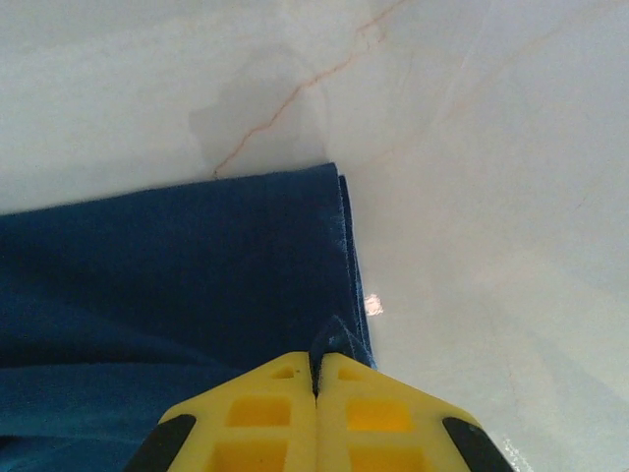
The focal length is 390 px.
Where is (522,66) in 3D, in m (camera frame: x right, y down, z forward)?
(0.081, -0.065, 0.147)

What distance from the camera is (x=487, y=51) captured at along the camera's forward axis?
5.67 inches

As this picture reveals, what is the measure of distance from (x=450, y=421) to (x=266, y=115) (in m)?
0.12

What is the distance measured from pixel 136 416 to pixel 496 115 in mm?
184

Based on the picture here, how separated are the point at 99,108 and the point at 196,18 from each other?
1.80 inches

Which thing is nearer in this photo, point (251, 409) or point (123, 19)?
point (251, 409)

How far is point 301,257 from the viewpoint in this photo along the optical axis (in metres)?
0.15

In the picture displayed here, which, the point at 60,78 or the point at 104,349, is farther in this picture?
the point at 104,349

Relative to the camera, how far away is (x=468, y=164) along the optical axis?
15.7 centimetres

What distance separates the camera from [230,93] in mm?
138

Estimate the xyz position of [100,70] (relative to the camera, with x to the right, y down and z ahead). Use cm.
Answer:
(-7.2, -5.6, 13.0)

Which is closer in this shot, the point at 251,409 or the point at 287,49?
the point at 251,409

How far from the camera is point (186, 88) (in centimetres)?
13.5

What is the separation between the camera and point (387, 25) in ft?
0.45

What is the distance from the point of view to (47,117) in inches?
5.21

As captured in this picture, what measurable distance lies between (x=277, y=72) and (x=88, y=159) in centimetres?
7.5

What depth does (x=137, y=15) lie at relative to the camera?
0.13 meters
